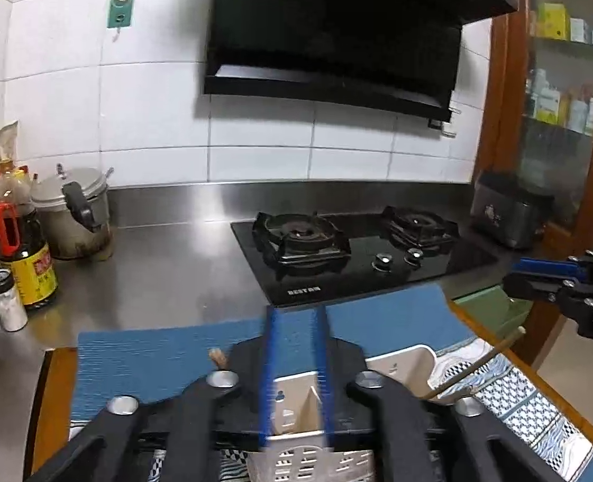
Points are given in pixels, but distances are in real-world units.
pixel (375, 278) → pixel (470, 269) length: 323 mm
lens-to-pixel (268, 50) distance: 772 mm
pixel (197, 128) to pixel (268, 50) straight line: 299 mm
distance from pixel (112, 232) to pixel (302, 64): 728 mm
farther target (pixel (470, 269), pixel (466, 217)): Pixel (466, 217)
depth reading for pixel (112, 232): 828 mm
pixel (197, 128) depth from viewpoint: 868 mm
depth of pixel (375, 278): 762 mm
